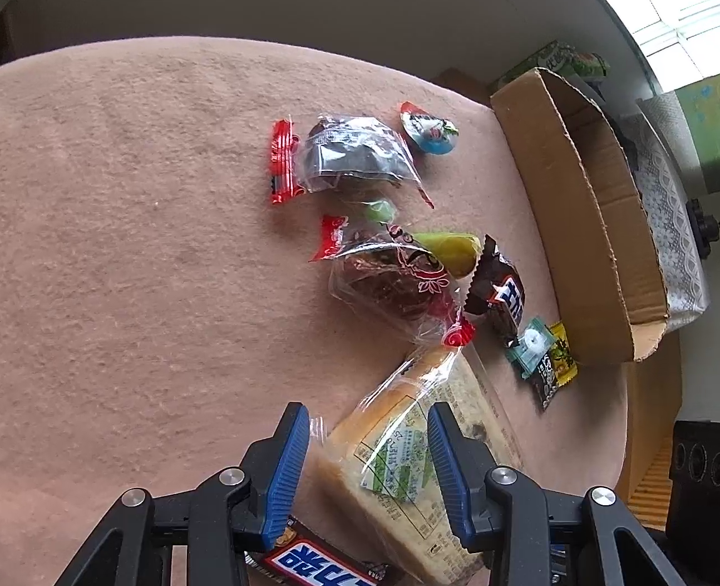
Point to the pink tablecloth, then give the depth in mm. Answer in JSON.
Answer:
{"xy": [98, 230], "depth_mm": 112}

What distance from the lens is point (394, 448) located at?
4.76 inches

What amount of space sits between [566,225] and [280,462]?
0.818 ft

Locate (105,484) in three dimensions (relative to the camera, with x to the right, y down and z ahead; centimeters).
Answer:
(-10.3, 7.3, 9.2)

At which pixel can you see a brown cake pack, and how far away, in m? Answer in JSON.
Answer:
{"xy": [393, 276], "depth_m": 0.141}

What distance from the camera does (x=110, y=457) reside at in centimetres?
9.7

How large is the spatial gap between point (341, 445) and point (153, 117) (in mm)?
175

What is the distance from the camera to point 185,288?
0.13 meters

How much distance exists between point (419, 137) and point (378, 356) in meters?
0.13

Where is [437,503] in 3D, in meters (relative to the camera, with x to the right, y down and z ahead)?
(0.033, 0.090, 0.124)

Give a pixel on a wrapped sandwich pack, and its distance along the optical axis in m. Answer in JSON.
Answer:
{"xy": [405, 454], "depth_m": 0.122}

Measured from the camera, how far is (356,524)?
0.408 ft

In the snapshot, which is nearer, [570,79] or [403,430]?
[403,430]

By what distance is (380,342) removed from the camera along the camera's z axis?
16.5 centimetres

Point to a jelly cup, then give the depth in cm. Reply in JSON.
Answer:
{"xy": [429, 131], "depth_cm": 18.9}

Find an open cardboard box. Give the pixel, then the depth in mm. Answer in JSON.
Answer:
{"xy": [588, 220], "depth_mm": 204}

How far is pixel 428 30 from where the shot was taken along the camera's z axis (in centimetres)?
56.9

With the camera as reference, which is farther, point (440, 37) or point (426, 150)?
point (440, 37)

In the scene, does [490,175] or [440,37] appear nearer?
[490,175]

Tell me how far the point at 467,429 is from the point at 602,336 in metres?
0.15

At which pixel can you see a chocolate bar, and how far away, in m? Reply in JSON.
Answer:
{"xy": [320, 571], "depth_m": 0.104}

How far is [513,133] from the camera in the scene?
254mm

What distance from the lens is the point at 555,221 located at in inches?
9.26
